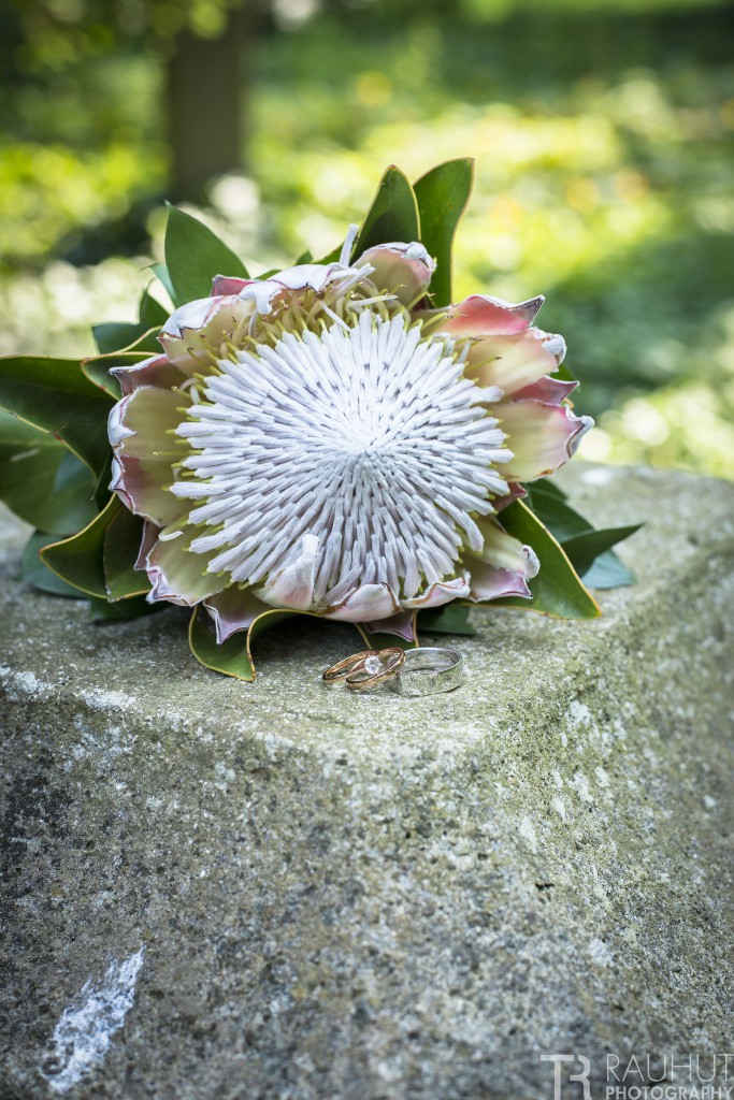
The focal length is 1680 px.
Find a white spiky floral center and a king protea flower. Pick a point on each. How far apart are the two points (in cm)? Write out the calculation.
White spiky floral center: at (343, 459), depth ≈ 52.2 cm
King protea flower: at (340, 445), depth ≈ 52.1 cm
Difference across the image ≈ 0.5 cm
Depth difference = 52.2 − 52.1 = 0.1 cm
Distance = √(difference across the image² + depth difference²) = √(0.5² + 0.1²) = 0.5 cm
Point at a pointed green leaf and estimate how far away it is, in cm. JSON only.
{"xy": [443, 217], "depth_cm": 56.8}
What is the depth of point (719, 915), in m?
0.543
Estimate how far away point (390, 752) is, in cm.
49.7
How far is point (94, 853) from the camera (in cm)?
51.8
